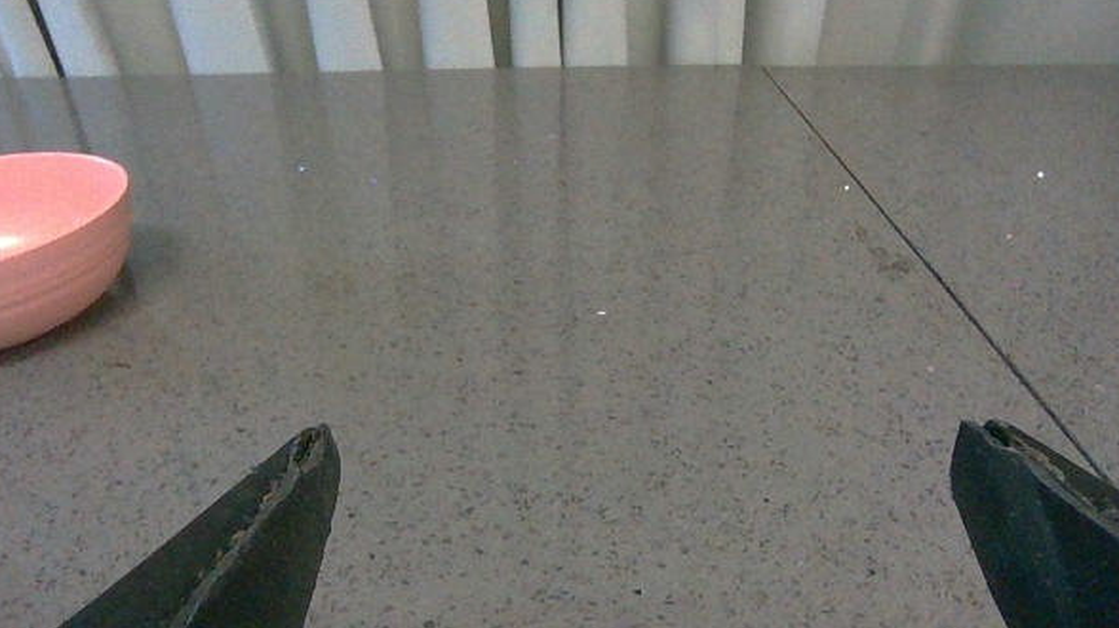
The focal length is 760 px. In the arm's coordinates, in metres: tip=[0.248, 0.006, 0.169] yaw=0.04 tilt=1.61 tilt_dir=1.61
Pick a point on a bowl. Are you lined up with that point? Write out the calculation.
Bowl: at (40, 219)
Where the gripper would land, going straight down: below the picture
Gap right in the picture ≈ -0.280 m
Gap up in the picture ≈ 0.278 m
Picture right, in the arm's axes = (cos(yaw), sin(yaw)) = (cos(0.04), sin(0.04)) = (0.999, 0.040)
Picture up, in the arm's axes = (-sin(yaw), cos(yaw)) = (-0.040, 0.999)
Move = gap right × picture right + gap up × picture up = -0.280 × (0.999, 0.040) + 0.278 × (-0.040, 0.999) = (-0.291, 0.267) m
Goal = tip + move = (0.248, 0.006) + (-0.291, 0.267) = (-0.043, 0.273) m
Length of the move = √((-0.291)² + 0.267²) = 0.395 m
Lined up (within 0.02 m)? 0.395 ≥ 0.02, so no
